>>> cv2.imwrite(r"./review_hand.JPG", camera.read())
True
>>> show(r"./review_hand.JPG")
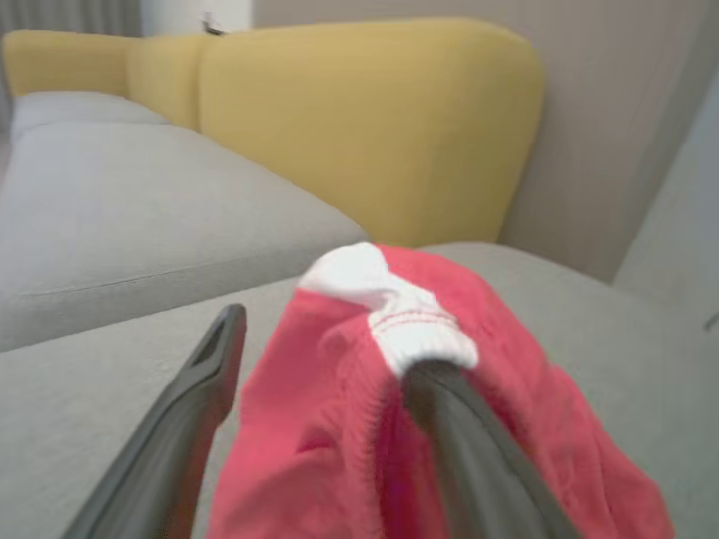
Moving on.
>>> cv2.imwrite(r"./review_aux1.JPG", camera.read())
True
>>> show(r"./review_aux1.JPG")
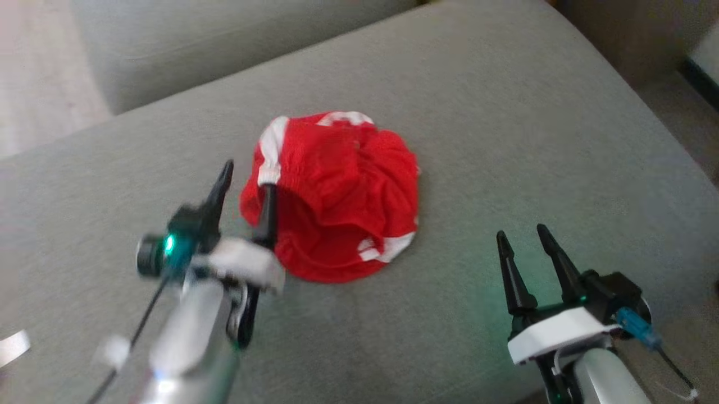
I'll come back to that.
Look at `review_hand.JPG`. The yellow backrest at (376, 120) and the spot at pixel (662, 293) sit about 772 mm from each other.
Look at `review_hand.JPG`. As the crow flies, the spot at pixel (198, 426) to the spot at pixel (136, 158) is 851 mm.
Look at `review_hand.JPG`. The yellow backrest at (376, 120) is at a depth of 688 mm.
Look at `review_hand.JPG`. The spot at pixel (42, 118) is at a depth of 1201 mm.
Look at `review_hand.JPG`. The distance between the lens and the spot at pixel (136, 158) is 740 mm.
